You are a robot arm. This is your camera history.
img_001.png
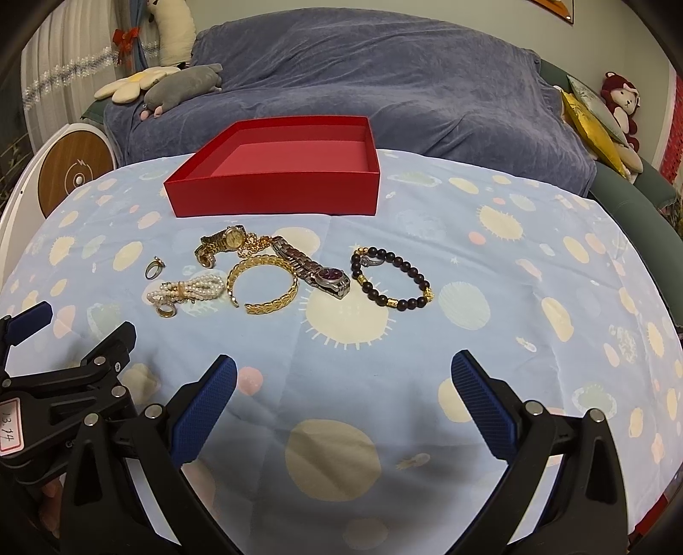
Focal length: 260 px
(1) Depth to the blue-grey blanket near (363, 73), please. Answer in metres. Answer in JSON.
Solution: {"answer_m": 0.909}
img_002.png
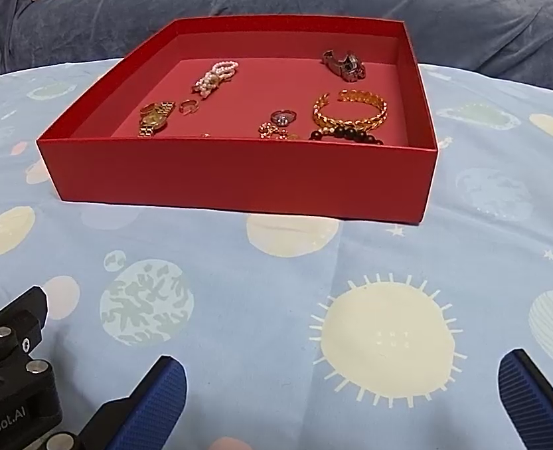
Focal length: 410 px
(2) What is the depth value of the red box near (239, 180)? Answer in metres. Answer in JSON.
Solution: {"answer_m": 0.222}
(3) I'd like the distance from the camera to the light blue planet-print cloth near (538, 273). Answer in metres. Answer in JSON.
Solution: {"answer_m": 0.189}
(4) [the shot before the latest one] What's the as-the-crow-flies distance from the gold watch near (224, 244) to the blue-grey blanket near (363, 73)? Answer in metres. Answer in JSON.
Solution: {"answer_m": 1.131}
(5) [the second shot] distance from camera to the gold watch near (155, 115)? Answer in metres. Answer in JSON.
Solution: {"answer_m": 0.321}
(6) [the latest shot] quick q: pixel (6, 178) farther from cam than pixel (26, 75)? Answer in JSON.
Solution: {"answer": false}
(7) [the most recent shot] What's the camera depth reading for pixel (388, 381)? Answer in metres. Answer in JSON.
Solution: {"answer_m": 0.157}
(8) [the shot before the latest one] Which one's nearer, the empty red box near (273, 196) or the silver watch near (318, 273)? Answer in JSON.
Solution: {"answer": "silver watch"}
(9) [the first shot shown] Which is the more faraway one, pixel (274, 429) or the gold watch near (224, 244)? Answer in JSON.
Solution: {"answer": "gold watch near (224, 244)"}
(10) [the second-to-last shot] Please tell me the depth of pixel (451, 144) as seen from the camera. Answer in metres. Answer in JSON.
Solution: {"answer_m": 0.741}
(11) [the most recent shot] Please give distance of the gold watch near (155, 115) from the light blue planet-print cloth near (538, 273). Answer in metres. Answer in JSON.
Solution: {"answer_m": 0.301}
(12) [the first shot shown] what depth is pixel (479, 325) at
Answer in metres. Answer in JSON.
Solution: {"answer_m": 0.182}
